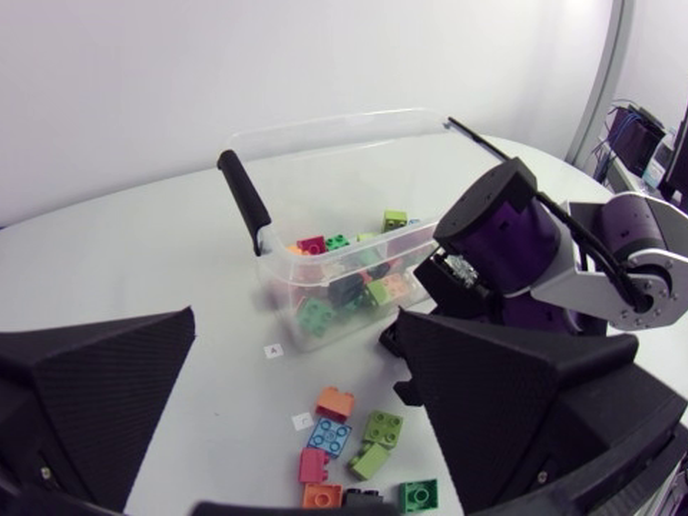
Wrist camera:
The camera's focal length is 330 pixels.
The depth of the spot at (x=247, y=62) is 17.5 in.
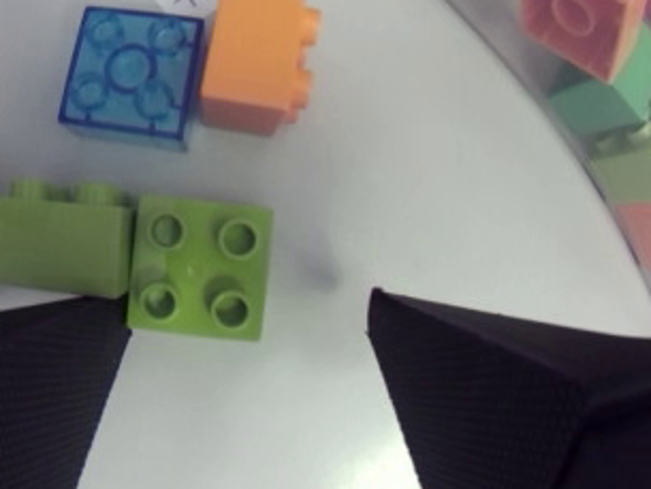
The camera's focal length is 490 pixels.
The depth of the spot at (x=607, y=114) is 4.6 in.
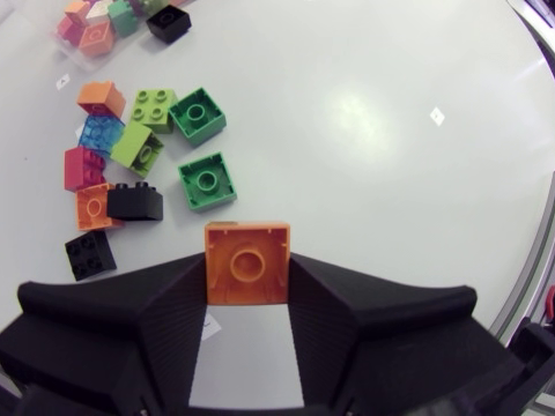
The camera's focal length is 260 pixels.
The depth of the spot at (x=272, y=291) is 3.9 in.
